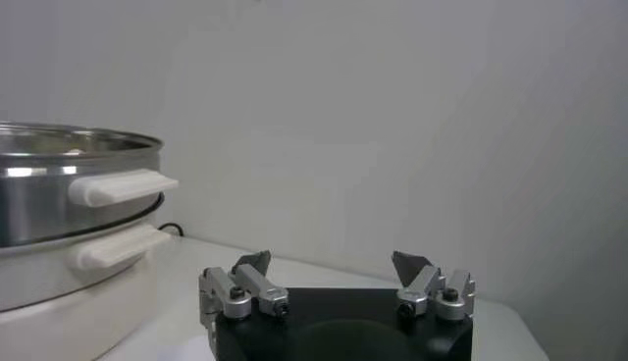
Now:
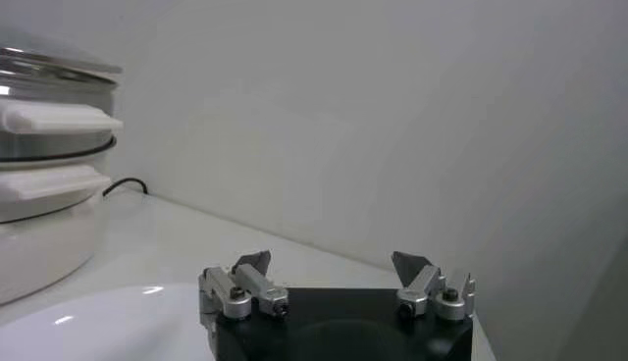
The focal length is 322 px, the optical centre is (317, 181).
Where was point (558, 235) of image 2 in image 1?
[593, 237]
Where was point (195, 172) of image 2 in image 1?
[227, 210]
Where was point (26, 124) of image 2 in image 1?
[106, 199]
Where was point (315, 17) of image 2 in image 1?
[330, 54]
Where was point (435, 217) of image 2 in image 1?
[467, 231]
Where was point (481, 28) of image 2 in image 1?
[491, 49]
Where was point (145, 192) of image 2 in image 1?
[181, 235]
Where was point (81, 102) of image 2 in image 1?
[139, 167]
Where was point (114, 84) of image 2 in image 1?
[160, 145]
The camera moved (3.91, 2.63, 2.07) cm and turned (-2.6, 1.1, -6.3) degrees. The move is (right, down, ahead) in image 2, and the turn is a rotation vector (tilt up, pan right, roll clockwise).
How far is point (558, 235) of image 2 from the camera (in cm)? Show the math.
In image 1: (593, 237)
Lens distortion: small
Without the rotation = (593, 237) rotated by (2.6, -1.1, 6.3) degrees = (573, 250)
Shift in x = 573 − 558 = 15 px
Pixels from centre = 573 − 317 = 256 px
Depth = (focal length × move right − pixels from centre × move ahead) / shift = (322 × 3.91 − 256 × 2.07) / 15 = (1259.02 − 529.92) / 15 = 729.1 / 15 = 48.6 cm
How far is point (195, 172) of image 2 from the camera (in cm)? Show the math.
In image 1: (227, 210)
Lens distortion: small
Without the rotation = (227, 210) rotated by (2.6, -1.1, 6.3) degrees = (219, 185)
Shift in x = 219 − 195 = 24 px
Pixels from centre = 219 − 317 = -98 px
Depth = (focal length × move right − pixels from centre × move ahead) / shift = (322 × 3.91 − (-98) × 2.07) / 24 = (1259.02 − (-202.86)) / 24 = 1461.88 / 24 = 60.9 cm
